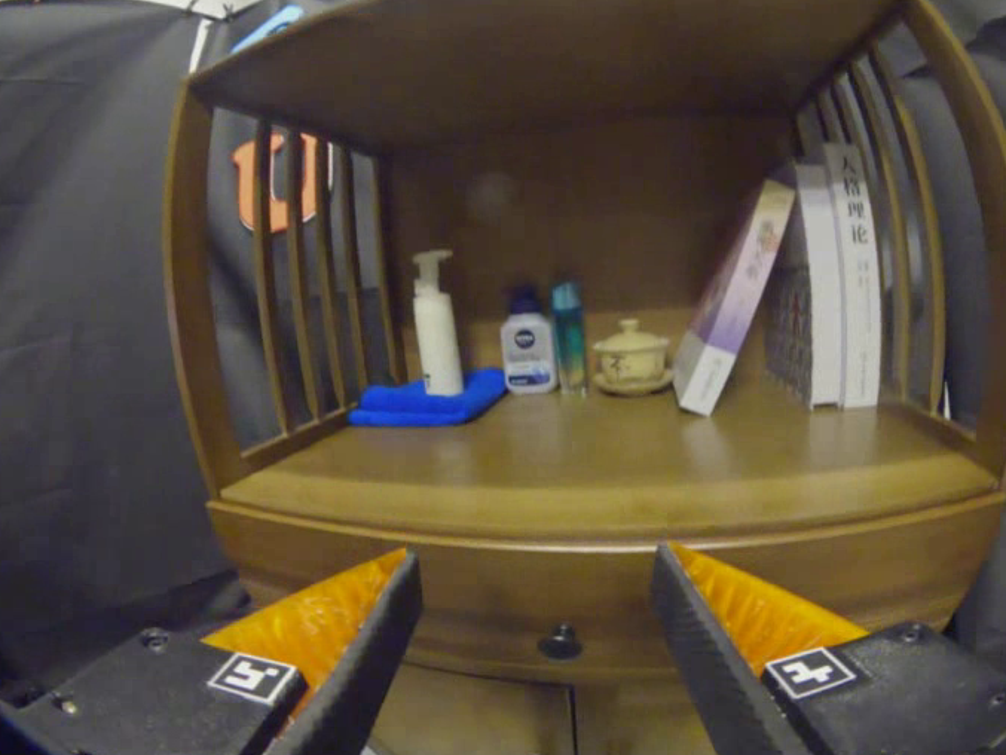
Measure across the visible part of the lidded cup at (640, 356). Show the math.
Physical size ≈ 7.9 cm
Edges: (592, 358), (668, 355)
Apparent size = √((668 - 592)² + (358 - 355)²) = 76 px
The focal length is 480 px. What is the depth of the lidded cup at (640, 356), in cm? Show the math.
Depth = focal length × physical size / apparent size = 480 × 7.9 / 76 = 49.9 cm
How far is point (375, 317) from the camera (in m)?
0.596
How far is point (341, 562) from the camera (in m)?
0.255
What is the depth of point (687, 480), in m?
0.277
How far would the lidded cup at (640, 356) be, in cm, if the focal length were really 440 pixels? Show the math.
Depth = focal length × physical size / apparent size = 440 × 7.9 / 76 = 45.7 cm
